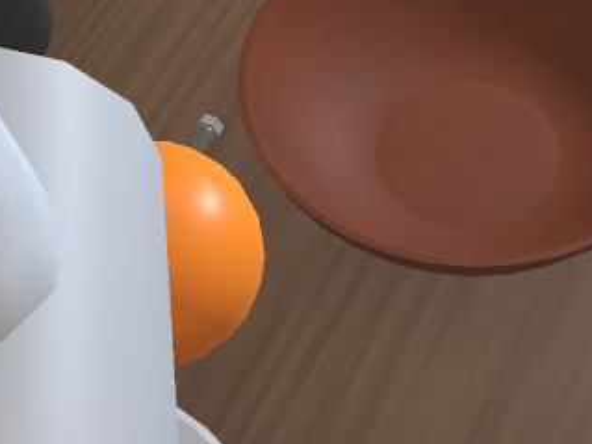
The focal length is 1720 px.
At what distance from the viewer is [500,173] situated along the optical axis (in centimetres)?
67.5

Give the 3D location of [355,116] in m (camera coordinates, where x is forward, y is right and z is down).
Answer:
(0.693, 0.024, -0.043)

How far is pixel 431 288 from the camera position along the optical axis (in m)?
0.649

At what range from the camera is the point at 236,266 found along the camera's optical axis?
0.593 metres

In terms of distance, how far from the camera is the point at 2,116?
43.0cm

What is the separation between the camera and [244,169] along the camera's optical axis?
68.7cm

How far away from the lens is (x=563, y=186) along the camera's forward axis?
26.33 inches

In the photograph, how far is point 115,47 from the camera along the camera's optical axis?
72.9 centimetres

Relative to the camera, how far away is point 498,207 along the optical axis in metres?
0.665

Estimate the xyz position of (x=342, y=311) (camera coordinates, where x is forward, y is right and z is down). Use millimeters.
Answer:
(645, 17, 33)

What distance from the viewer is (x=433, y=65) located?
70.7cm
